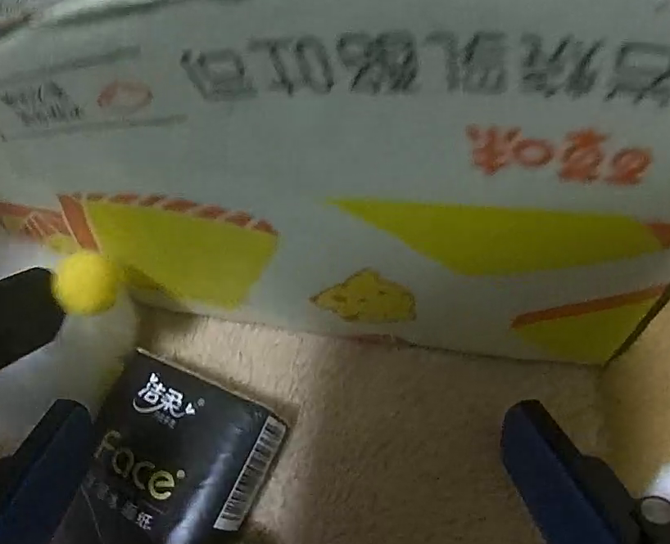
Q1. what is distance of point (x=464, y=166) to the camera
A1. 2.4 inches

Q2. How far is point (x=282, y=335) to point (x=129, y=370)?
A2. 1.7 inches

Q3. If I'm looking through this camera, how far away is point (x=142, y=205)?
A3. 3.5 inches

Q4. how far apart point (x=298, y=469) and point (x=464, y=166)
A4. 3.6 inches

Q5. Okay, point (x=282, y=335) versus point (x=298, y=469): which one's closer to the camera?
A5. point (x=298, y=469)

Q6. Is the camera closer to point (x=83, y=246) than to point (x=280, y=360)? Write 1 for yes and 0 for no.
A6. 1

Q7. What's the range from the camera to point (x=129, y=370)?
A7. 4.8 inches

